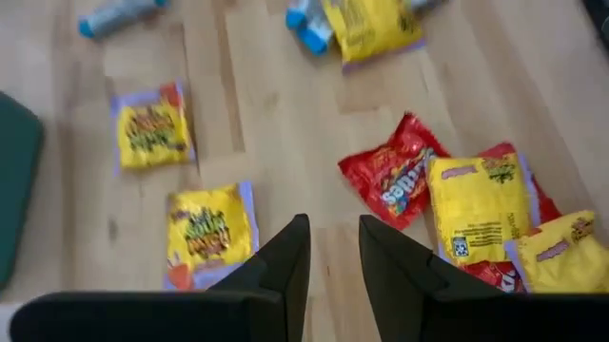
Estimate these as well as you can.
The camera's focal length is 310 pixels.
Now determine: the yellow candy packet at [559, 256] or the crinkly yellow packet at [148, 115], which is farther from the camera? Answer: The crinkly yellow packet
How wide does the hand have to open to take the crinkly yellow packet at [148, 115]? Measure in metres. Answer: About 0.062 m
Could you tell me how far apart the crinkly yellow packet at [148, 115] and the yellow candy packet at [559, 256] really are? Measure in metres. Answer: About 0.333 m
